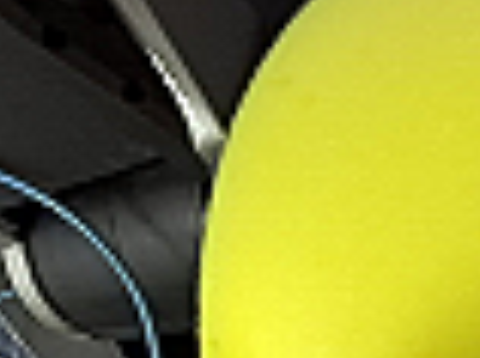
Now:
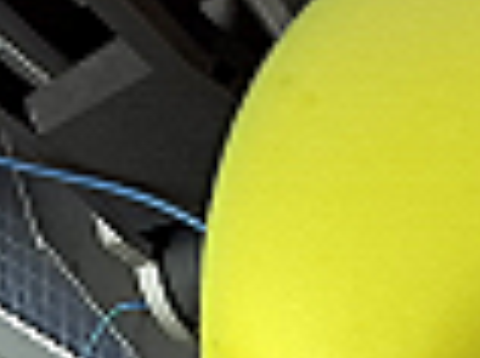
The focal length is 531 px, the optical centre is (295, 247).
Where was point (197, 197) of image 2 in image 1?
[48, 173]
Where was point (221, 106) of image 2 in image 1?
[57, 75]
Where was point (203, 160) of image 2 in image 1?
[54, 135]
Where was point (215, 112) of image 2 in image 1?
[52, 81]
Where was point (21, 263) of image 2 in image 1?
out of view
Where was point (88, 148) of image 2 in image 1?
out of view
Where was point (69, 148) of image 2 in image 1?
out of view
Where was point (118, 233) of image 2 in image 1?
out of view
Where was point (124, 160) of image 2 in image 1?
out of view
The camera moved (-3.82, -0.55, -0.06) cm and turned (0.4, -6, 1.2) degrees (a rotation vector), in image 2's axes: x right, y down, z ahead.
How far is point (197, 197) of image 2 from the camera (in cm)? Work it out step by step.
In image 1: (48, 173)
Lens distortion: small
Without the rotation = (48, 173) rotated by (-0.4, 6, -1.2) degrees = (112, 184)
Parallax in x = 112 - 197 = -85 px
Pixels from centre = 112 - 295 = -183 px
Depth = (focal length · move right - pixels from centre · move ahead) / parallax = (531 · (-3.82) - (-183) · (-0.06)) / (-85) = (-2028.42 - 10.98) / (-85) = -2039.4 / (-85) = 24.0 cm
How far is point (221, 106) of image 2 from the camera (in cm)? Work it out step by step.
In image 1: (57, 75)
Lens distortion: small
Without the rotation = (57, 75) rotated by (-0.4, 6, -1.2) degrees = (118, 90)
Parallax in x = 118 - 221 = -103 px
Pixels from centre = 118 - 295 = -177 px
Depth = (focal length · move right - pixels from centre · move ahead) / parallax = (531 · (-3.82) - (-177) · (-0.06)) / (-103) = (-2028.42 - 10.62) / (-103) = -2039.04 / (-103) = 19.8 cm
